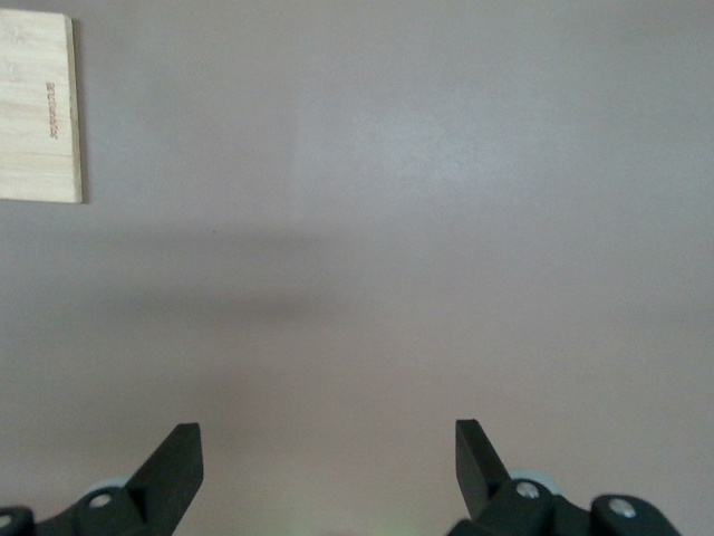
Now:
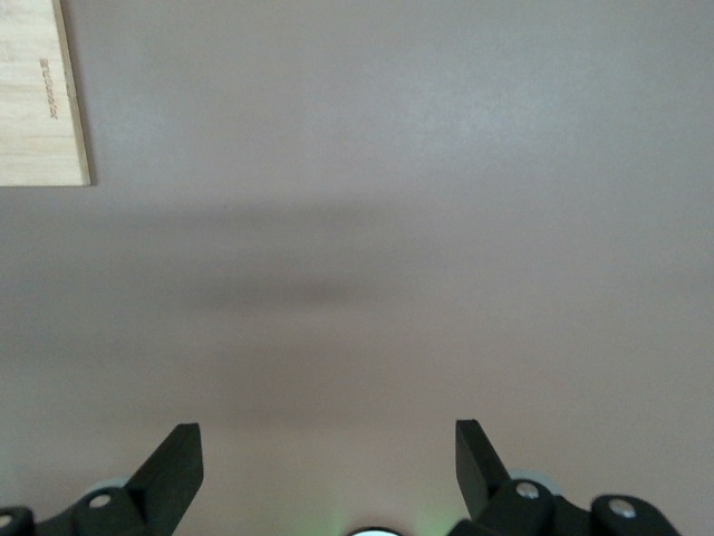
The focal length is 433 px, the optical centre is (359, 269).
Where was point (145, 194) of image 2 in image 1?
[136, 215]
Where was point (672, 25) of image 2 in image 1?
[606, 108]
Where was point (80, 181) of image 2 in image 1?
[73, 198]
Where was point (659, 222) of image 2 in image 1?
[596, 268]
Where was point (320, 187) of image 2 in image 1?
[306, 219]
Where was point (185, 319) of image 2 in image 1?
[165, 337]
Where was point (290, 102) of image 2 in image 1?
[284, 142]
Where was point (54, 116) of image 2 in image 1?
[53, 136]
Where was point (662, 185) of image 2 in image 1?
[598, 237]
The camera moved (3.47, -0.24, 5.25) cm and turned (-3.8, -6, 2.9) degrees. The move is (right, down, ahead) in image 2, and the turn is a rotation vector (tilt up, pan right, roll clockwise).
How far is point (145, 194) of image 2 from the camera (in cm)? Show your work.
In image 1: (136, 215)
Lens distortion: small
Without the rotation = (136, 215) rotated by (3.8, 6, -2.9) degrees = (186, 199)
Disparity in x = 186 - 145 = 41 px
Pixels from centre = 186 - 359 = -173 px
Depth = (focal length × move right - pixels from centre × move ahead) / disparity = (433 × 3.47 - (-173) × 5.25) / 41 = (1502.51 - (-908.25)) / 41 = 2410.76 / 41 = 58.8 cm
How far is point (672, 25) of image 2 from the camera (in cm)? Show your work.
In image 1: (606, 108)
Lens distortion: small
Without the rotation = (606, 108) rotated by (3.8, 6, -2.9) degrees = (669, 47)
Disparity in y = 47 - 25 = 22 px
Pixels from centre = 47 - 269 = -222 px
Depth = (focal length × move down - pixels from centre × move ahead) / disparity = (433 × (-0.24) - (-222) × 5.25) / 22 = (-103.92 - (-1165.5)) / 22 = 1061.58 / 22 = 48.3 cm
